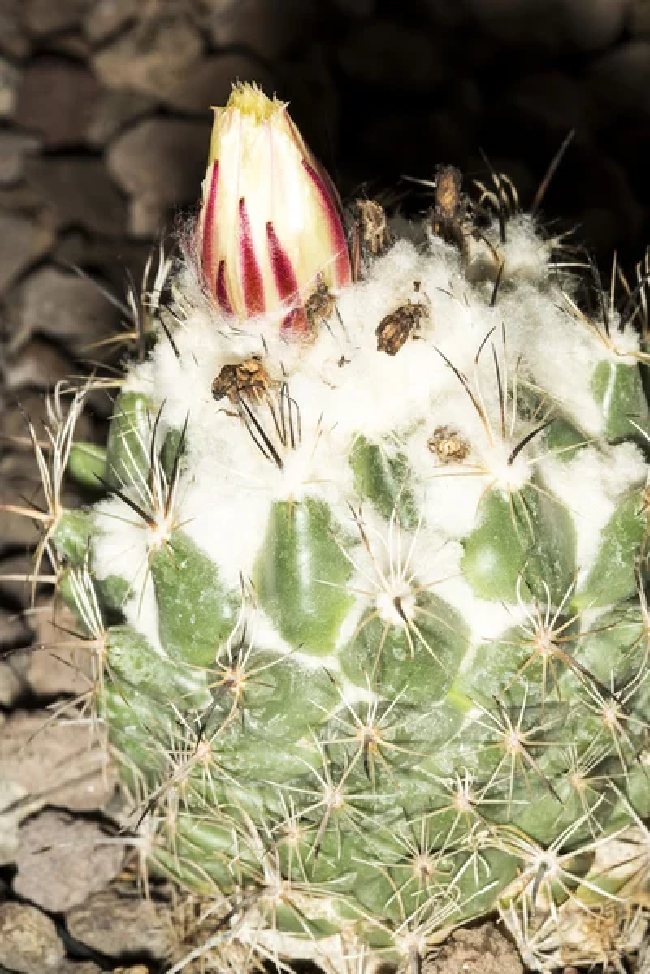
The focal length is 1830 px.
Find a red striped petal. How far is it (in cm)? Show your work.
Pixel: (210, 229)
Opposite edges: (210, 289), (215, 159)
Apparent span = sqrt((215 - 210)^2 + (289 - 159)^2) = 130 px
Actual span ≈ 1.6 cm
Depth = focal length * actual span / apparent span = 1830 * 1.6 / 130 = 22.5 cm
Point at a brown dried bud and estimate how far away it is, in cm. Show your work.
Pixel: (449, 205)
Opposite edges: (447, 166), (450, 242)
Apparent span = sqrt((450 - 447)^2 + (242 - 166)^2) = 76 px
Actual span ≈ 1.0 cm
Depth = focal length * actual span / apparent span = 1830 * 1.0 / 76 = 24.1 cm
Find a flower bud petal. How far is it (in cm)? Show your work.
Pixel: (268, 215)
Opposite edges: (246, 85), (285, 331)
Apparent span = sqrt((285 - 246)^2 + (331 - 85)^2) = 249 px
Actual span ≈ 3.0 cm
Depth = focal length * actual span / apparent span = 1830 * 3.0 / 249 = 22.0 cm
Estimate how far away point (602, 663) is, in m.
0.241
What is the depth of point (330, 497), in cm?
22.9
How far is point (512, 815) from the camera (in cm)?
24.5
